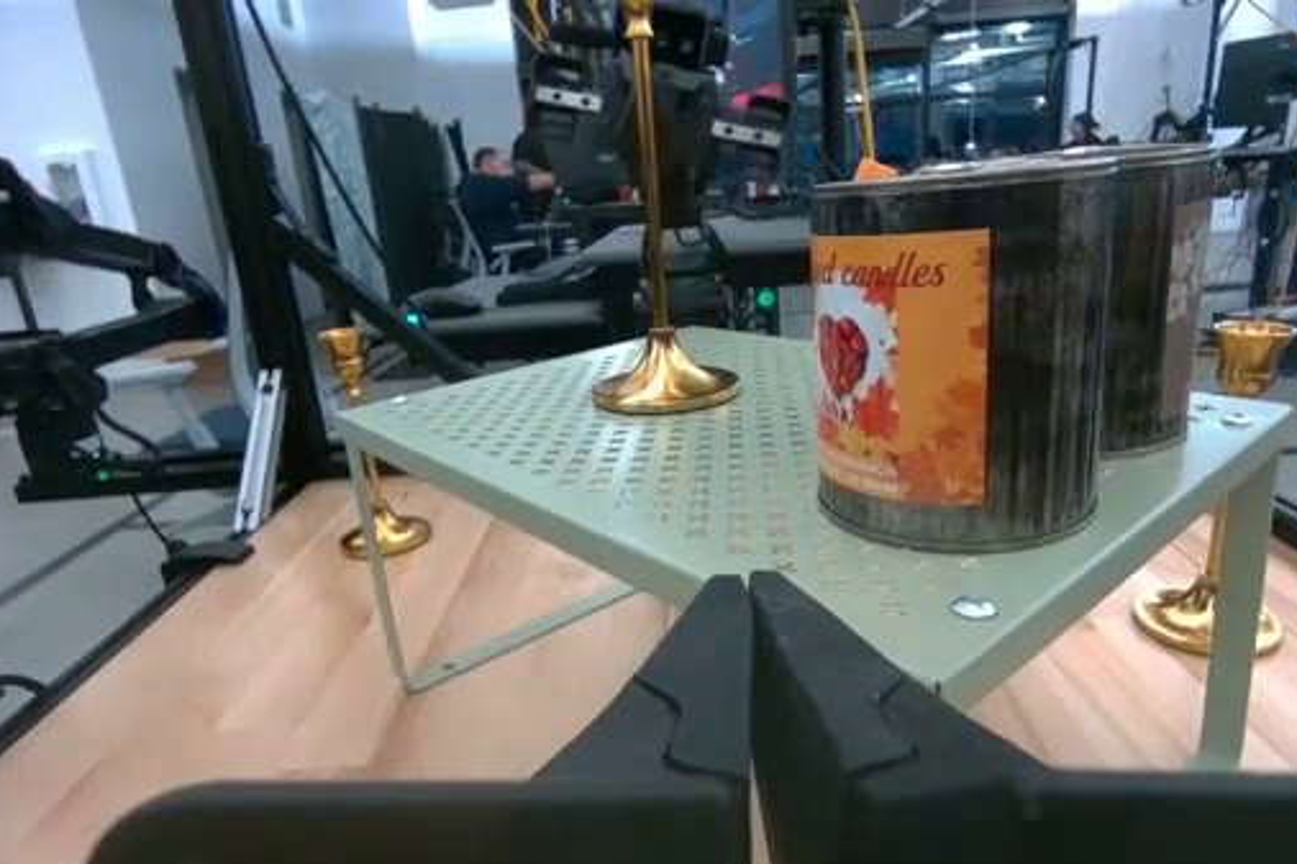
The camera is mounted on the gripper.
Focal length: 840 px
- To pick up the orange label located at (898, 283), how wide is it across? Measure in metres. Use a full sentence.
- Width-wise, the orange label located at (898, 283) comes in at 0.041m.
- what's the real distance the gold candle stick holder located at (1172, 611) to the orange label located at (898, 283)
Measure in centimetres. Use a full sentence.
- The direct distance between the gold candle stick holder located at (1172, 611) and the orange label located at (898, 283) works out to 34.6cm.
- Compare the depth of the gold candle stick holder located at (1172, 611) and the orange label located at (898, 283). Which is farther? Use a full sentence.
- Between the gold candle stick holder located at (1172, 611) and the orange label located at (898, 283), the greater distance from the camera belongs to the gold candle stick holder.
